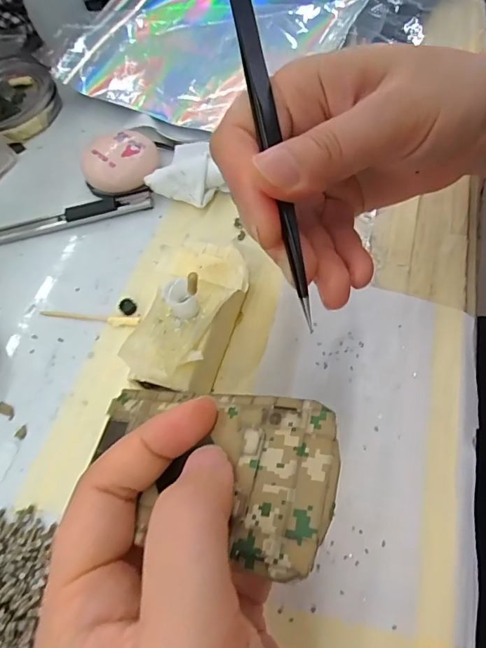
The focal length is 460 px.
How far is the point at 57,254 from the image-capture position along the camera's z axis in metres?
0.301

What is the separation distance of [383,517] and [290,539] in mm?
91

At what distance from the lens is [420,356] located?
0.767 ft

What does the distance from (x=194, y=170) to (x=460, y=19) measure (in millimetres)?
237

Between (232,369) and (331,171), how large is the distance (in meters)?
0.132

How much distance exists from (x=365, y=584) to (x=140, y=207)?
0.242 meters

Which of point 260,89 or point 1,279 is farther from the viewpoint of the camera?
point 1,279

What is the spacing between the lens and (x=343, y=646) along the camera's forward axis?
186 mm

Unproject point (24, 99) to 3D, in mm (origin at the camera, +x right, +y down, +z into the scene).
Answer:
(-165, -173, 364)

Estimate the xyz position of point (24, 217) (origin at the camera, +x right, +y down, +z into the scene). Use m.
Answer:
(-0.141, -0.071, 0.319)

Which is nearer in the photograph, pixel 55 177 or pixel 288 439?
pixel 288 439

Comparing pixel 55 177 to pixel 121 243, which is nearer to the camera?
pixel 121 243

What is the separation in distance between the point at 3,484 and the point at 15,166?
0.730 ft

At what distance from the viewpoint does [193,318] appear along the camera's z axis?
227mm

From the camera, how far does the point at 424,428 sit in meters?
0.218

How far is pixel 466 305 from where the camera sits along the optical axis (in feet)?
0.800

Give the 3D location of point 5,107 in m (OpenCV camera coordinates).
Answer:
(-0.176, -0.164, 0.361)

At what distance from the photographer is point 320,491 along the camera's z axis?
0.136 m

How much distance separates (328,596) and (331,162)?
17.0 centimetres

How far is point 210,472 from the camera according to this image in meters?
0.137

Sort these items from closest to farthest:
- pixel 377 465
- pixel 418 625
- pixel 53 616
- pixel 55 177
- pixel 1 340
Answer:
1. pixel 53 616
2. pixel 418 625
3. pixel 377 465
4. pixel 1 340
5. pixel 55 177

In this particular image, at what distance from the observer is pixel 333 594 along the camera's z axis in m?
0.196

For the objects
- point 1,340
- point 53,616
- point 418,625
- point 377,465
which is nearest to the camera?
point 53,616
